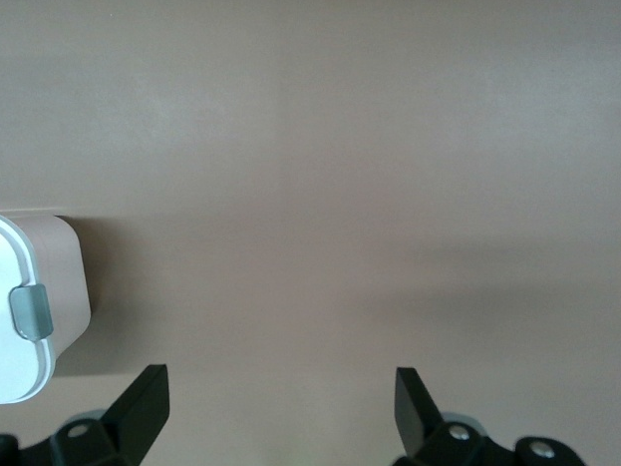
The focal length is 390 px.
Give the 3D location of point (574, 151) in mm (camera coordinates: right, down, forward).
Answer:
(384, -119, 555)

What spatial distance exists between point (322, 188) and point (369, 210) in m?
0.076

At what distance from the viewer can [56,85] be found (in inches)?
21.44

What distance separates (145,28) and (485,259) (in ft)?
1.947

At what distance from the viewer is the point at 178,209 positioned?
57.3 cm

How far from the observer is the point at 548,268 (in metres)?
0.584

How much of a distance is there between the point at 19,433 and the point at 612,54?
108.1cm

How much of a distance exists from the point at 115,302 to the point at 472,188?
1.877 ft

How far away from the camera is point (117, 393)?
24.59 inches

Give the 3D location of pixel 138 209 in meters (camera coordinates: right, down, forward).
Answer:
(-0.257, -0.036, 0.573)

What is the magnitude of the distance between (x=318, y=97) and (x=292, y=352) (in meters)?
0.389

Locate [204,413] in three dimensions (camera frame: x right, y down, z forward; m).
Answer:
(-0.174, 0.298, 0.630)

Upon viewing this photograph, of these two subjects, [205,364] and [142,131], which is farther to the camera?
[205,364]

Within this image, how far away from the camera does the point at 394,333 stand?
0.603m

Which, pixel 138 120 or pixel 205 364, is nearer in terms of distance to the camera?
pixel 138 120

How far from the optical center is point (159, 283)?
0.593m

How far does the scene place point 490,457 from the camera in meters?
0.101

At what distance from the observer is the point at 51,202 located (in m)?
0.572

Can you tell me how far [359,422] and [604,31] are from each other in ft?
2.229

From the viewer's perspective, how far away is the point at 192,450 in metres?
0.641

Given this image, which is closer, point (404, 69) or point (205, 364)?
point (404, 69)
